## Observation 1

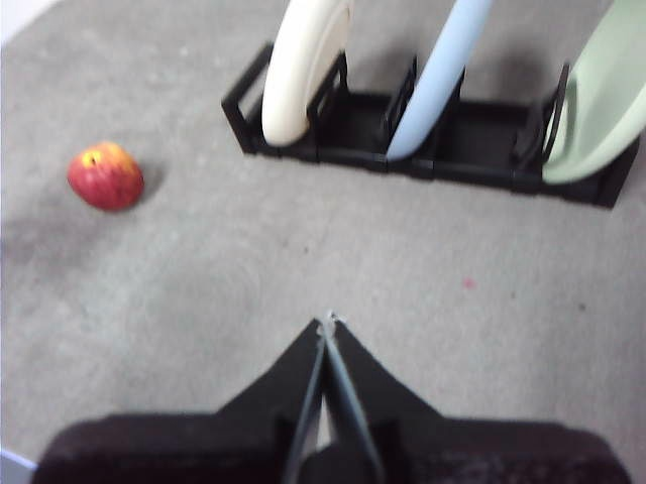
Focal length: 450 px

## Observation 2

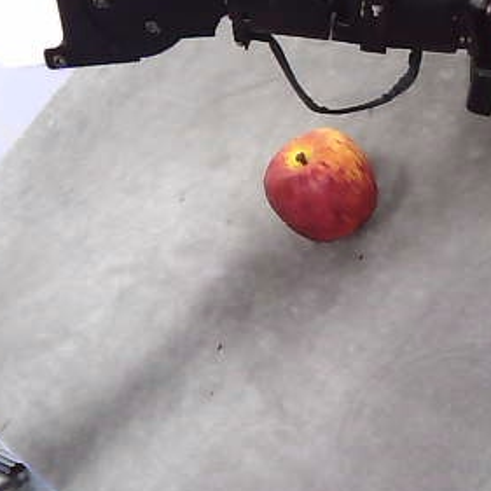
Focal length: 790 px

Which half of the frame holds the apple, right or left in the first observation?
Left
